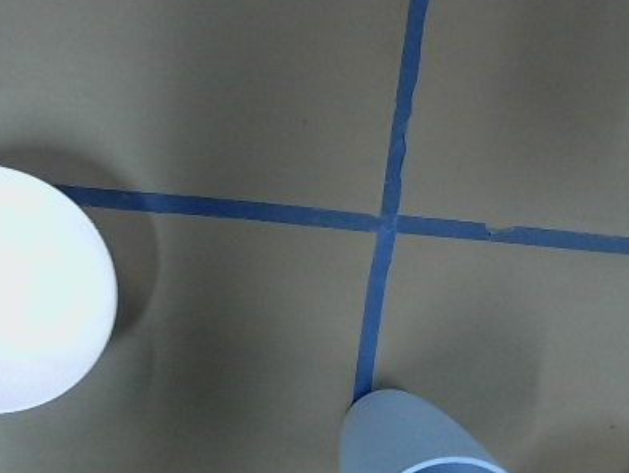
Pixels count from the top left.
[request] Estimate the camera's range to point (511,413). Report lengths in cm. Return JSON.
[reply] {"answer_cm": 43.5}
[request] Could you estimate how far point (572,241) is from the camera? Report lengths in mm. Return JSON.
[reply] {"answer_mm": 417}
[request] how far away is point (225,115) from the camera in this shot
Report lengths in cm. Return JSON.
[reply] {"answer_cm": 37.5}
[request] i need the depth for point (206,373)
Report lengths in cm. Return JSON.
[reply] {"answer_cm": 40.3}
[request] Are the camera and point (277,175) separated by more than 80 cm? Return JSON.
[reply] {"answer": false}
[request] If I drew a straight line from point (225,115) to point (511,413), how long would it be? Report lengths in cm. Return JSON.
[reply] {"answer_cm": 23.6}
